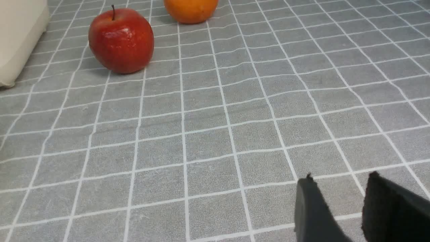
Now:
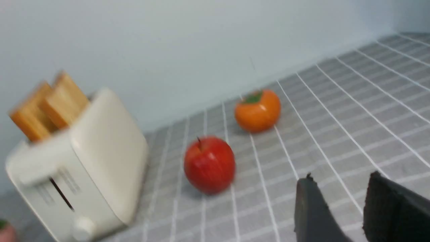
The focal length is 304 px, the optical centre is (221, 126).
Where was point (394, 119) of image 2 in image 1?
[326, 37]
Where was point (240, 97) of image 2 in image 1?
out of view
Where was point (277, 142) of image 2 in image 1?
[206, 37]
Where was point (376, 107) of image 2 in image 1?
[312, 22]
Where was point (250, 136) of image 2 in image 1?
[177, 26]
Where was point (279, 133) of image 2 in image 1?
[209, 29]
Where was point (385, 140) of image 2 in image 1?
[312, 54]
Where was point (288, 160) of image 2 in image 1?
[212, 55]
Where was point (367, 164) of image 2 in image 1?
[289, 72]
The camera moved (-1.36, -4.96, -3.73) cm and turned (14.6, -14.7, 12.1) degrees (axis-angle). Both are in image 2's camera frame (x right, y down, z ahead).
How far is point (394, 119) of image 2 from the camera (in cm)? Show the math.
Same point in image 1: (326, 37)
Lens distortion: small
Without the rotation = (326, 37) rotated by (-14.6, 14.7, -12.1) degrees = (400, 81)
Shift in y = 81 - 119 = -38 px
Pixels from centre = 81 - 126 = -45 px
Depth = (focal length * move down - pixels from centre * move ahead) / shift = (304 * (-4.96) - (-45) * (-3.73)) / (-38) = (-1507.84 - 167.85) / (-38) = -1675.69 / (-38) = 44.1 cm
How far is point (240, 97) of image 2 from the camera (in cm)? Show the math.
Same point in image 1: out of view, so can't triangulate
Estimated depth: about 77.1 cm
